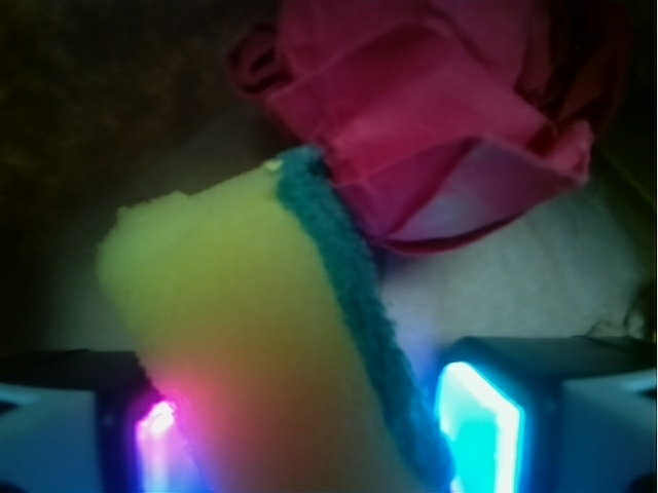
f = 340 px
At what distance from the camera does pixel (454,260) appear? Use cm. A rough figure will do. Depth: 7 centimetres.
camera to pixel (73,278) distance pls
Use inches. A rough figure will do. Approximately 3 inches.
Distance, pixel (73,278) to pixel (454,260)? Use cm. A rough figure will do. I get 9 centimetres.
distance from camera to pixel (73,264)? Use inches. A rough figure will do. 3 inches.
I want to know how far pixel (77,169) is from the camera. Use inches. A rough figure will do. Somewhere near 3 inches.
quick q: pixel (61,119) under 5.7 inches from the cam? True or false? True.
